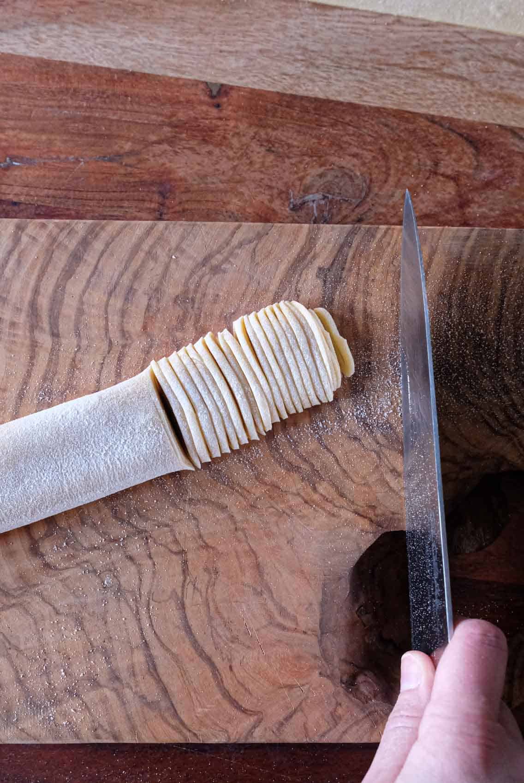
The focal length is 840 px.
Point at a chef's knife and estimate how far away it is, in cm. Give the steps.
Pixel: (422, 456)
Edges: (406, 190), (431, 651)
Size in pixels = √((431 - 406)² + (651 - 190)²) = 462 px
Physical size ≈ 20.0 cm
Depth = focal length × physical size / size in pixels = 840 × 20.0 / 462 = 36.4 cm
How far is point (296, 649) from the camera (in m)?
0.385
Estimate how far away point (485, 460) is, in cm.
39.2
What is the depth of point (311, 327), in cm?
37.9
